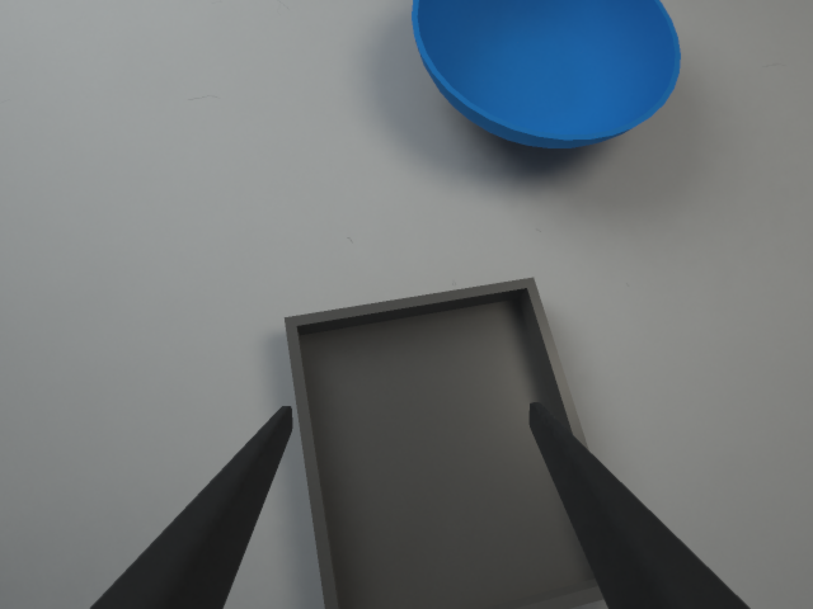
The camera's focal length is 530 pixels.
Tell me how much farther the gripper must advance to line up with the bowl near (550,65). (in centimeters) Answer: The axial distance from the jaws to the bowl near (550,65) is 20.1cm.
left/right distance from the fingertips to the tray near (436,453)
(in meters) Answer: The left/right gap between the gripper fingers and the tray near (436,453) measures 0.011m right.
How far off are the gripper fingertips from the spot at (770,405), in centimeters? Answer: Straight-line range from the fingertips to the spot at (770,405): 20.1cm.
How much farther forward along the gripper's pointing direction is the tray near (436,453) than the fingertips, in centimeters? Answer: The tray near (436,453) lies ahead of the gripper tips, along the gripper axis, by 7.2cm.
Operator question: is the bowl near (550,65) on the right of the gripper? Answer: Yes.
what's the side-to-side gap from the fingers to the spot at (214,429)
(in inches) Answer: With respect to the gripper tips, the lateral displacement of the spot at (214,429) is 3.2in left.
